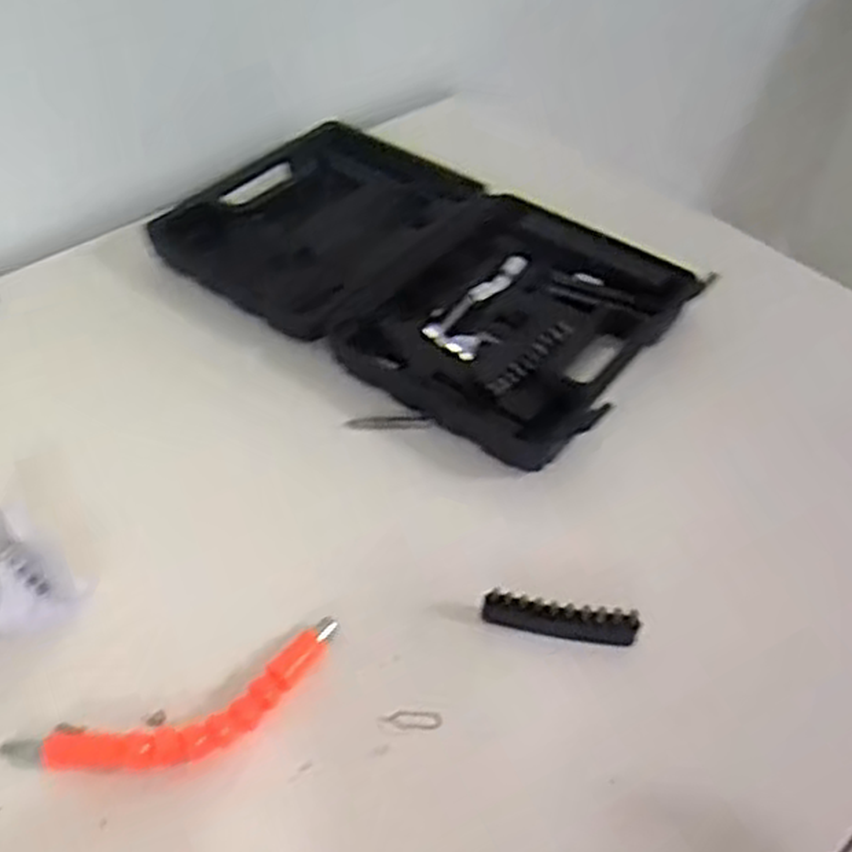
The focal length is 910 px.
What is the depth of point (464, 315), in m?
0.61
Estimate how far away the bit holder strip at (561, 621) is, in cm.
45.4
